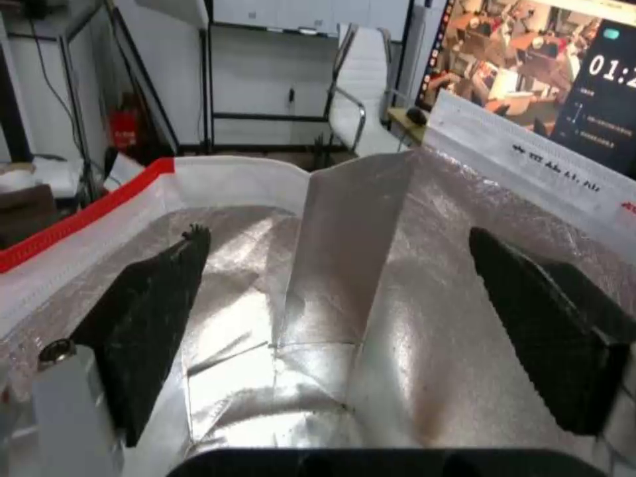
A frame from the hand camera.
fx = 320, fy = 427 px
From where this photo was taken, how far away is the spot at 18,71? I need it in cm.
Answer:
~128.3 centimeters.
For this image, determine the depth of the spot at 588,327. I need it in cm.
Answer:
~7.3 centimeters.
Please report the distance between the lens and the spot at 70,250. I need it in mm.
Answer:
~160 millimeters.
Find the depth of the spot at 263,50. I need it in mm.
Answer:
~2680 millimeters.
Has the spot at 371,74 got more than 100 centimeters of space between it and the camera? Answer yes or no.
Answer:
Yes.
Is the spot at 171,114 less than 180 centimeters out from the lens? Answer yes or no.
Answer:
No.
